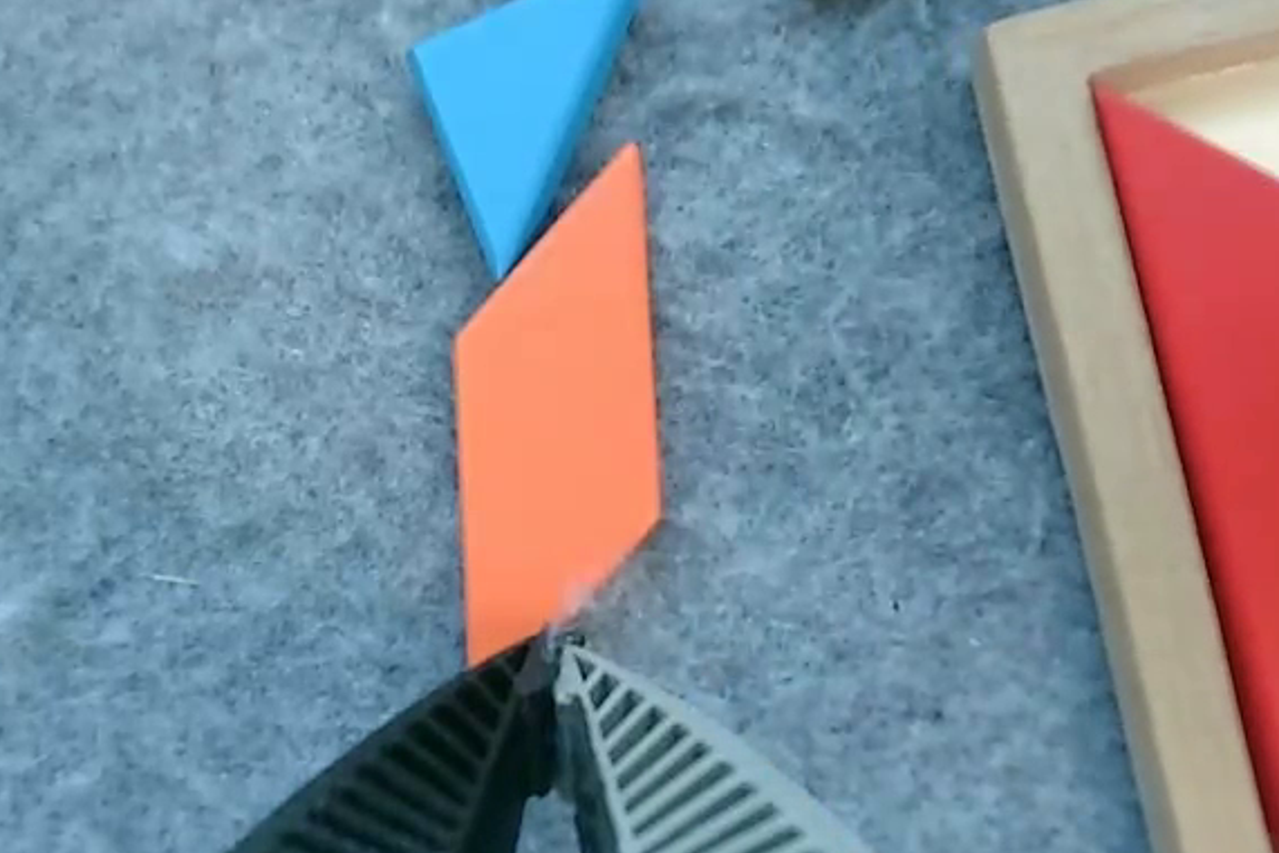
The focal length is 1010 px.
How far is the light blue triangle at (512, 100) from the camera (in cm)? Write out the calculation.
Real size ≈ 2.5 cm
Edge pixels: (408, 54), (584, 132)
Apparent size = √((584 − 408)² + (132 − 54)²) = 193 px
Distance = focal length × real size / apparent size = 1010 × 2.5 / 193 = 13.1 cm
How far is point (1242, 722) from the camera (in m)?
0.116
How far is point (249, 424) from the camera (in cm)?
13.8
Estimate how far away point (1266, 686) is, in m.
0.113
